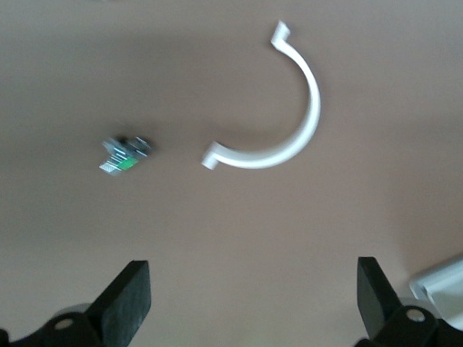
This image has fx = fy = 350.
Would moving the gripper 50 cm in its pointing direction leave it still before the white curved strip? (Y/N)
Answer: N
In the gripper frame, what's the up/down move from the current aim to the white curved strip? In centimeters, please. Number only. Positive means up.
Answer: 0.8
